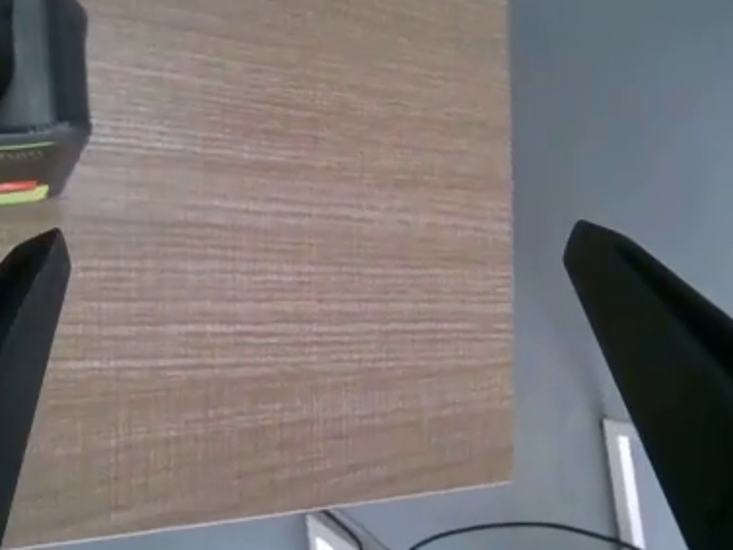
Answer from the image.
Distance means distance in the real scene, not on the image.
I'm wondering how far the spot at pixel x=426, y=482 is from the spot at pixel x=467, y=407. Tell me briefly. It's about 4.1 centimetres.
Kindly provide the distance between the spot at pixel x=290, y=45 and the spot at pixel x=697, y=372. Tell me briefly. Approximately 22.4 centimetres.
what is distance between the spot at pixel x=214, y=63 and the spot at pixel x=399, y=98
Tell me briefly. About 9.0 centimetres, straight-line.
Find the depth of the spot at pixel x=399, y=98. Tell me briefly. Close to 30.2 centimetres.
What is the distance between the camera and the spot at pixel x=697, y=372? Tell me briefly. The depth is 9.5 centimetres.
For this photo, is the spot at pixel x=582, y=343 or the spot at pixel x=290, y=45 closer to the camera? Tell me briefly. The spot at pixel x=290, y=45 is nearer.
